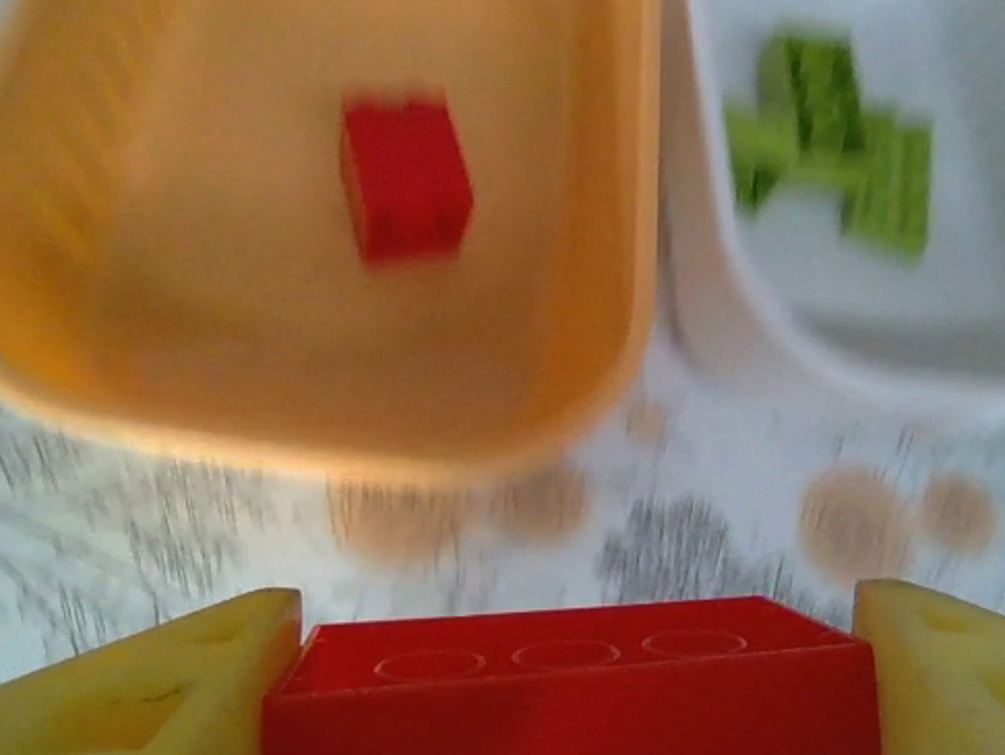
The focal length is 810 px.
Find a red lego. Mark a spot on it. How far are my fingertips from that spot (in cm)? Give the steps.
Where the fingertips would meet: pixel (582, 631), depth ≈ 9.4 cm
Red lego: pixel (402, 160), depth ≈ 23.5 cm
Ahead = object depth − fingertip depth = 23.5 − 9.4 = 14.1 cm
Right of the fingertips ≈ -5.0 cm
Down from the fingertips ≈ -8.6 cm
Straight-line distance = √(ahead² + right² + down²) = √(14.1² + (-5.0)² + (-8.6)²) = 17.3 cm
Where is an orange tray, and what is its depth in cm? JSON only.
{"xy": [135, 257], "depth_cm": 23.7}
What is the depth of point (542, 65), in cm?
30.1
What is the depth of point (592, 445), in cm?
25.3
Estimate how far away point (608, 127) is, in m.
0.254
